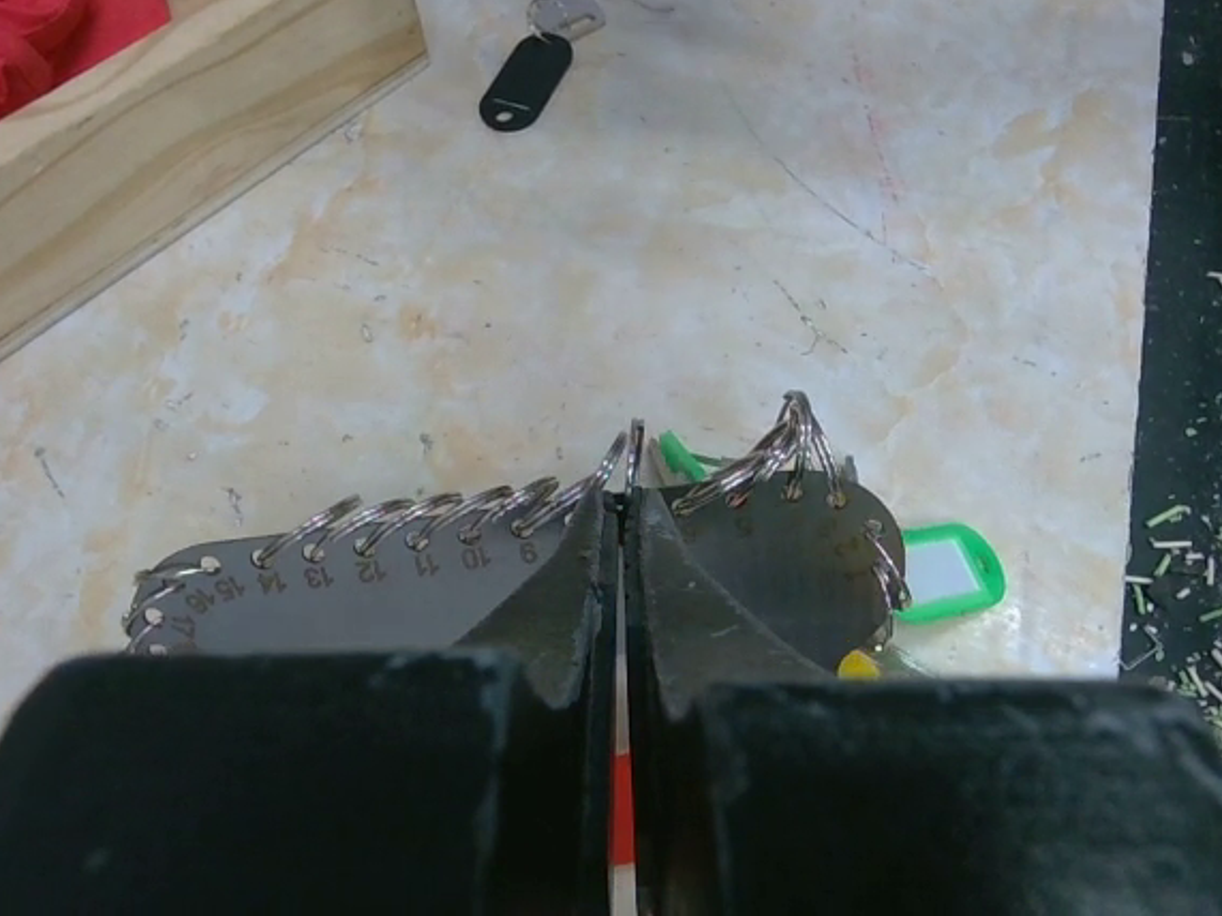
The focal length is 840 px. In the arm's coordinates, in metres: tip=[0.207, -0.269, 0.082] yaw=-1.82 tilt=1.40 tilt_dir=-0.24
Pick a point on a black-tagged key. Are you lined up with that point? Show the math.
Black-tagged key: at (521, 90)
Where the gripper would land if lowered straight down: (649, 621)
Error right in the image ≈ -0.043 m
Error up in the image ≈ 0.187 m
Image right, in the arm's axes = (cos(yaw), sin(yaw)) = (cos(-1.82), sin(-1.82)) = (-0.247, -0.969)
Image up, in the arm's axes = (-sin(yaw), cos(yaw)) = (0.969, -0.247)
Move = error right × image right + error up × image up = -0.043 × (-0.247, -0.969) + 0.187 × (0.969, -0.247) = (0.192, -0.005) m
Target = tip + move = (0.207, -0.269) + (0.192, -0.005) = (0.399, -0.274) m
Distance to move = √(0.192² + (-0.005)²) = 0.192 m
Lined up (within 0.02 m)? 0.192 ≥ 0.02, so no
